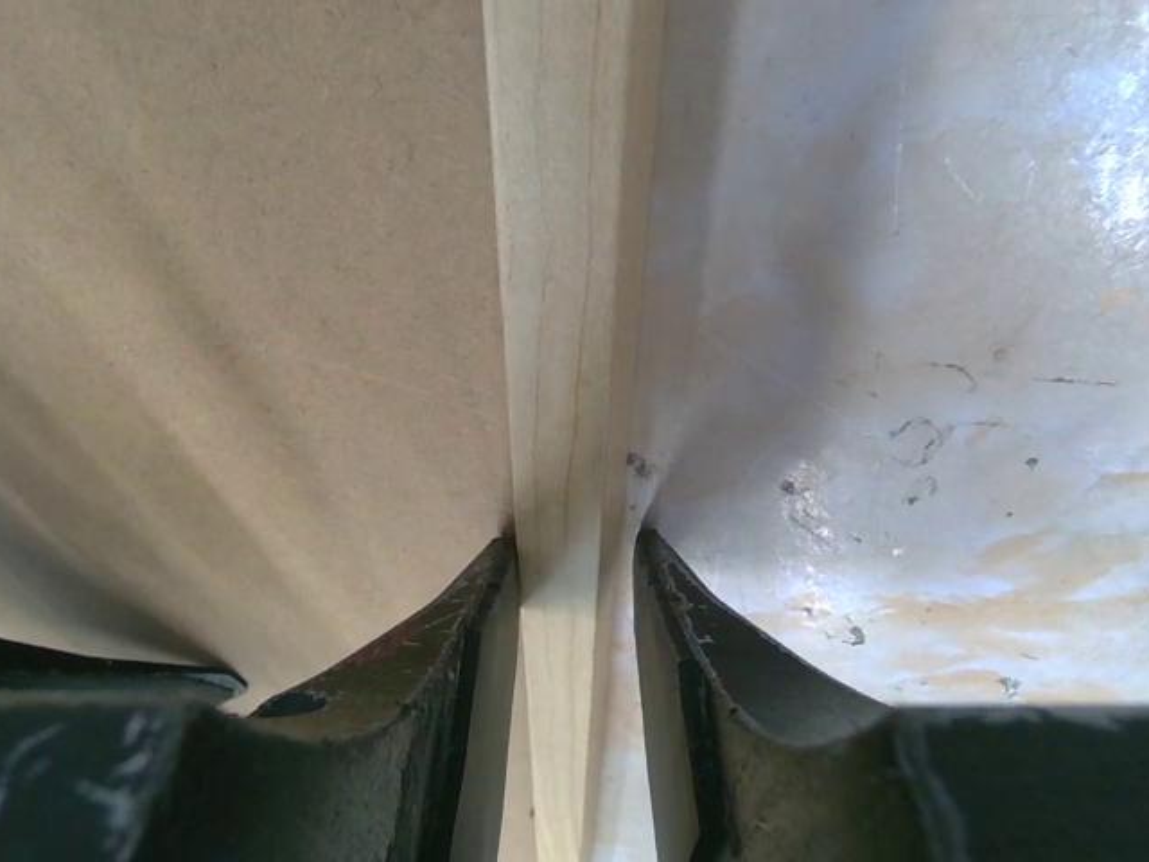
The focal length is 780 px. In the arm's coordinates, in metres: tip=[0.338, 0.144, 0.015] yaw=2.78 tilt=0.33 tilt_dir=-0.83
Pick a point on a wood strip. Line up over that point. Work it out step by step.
Wood strip: pixel (573, 49)
Going straight down, the gripper lands at: (580, 536)
Gap right in the image ≈ 0.001 m
Gap up in the image ≈ 0.088 m
Image right, in the arm's axes = (cos(yaw), sin(yaw)) = (cos(2.78), sin(2.78)) = (-0.935, 0.354)
Image up, in the arm's axes = (-sin(yaw), cos(yaw)) = (-0.354, -0.935)
Move = gap right × image right + gap up × image up = 0.001 × (-0.935, 0.354) + 0.088 × (-0.354, -0.935) = (-0.032, -0.082) m
Goal = tip + move = (0.338, 0.144) + (-0.032, -0.082) = (0.306, 0.062) m
Length of the move = √((-0.032)² + (-0.082)²) = 0.088 m
Lined up already (within 0.02 m)? 0.088 ≥ 0.02, so no
